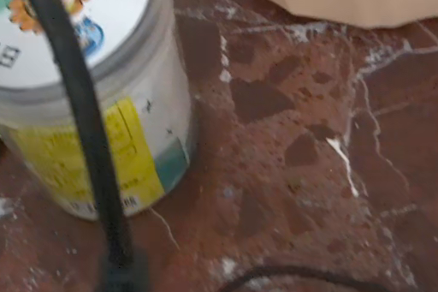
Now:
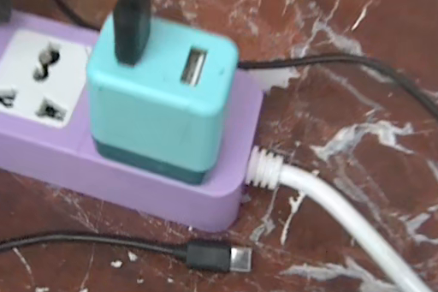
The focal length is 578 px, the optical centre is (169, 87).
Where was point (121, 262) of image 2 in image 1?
out of view
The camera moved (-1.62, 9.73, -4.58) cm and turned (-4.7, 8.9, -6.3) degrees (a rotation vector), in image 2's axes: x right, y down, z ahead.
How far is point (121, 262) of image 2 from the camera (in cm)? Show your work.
Same point in image 1: out of view, so can't triangulate
Depth: about 20.9 cm
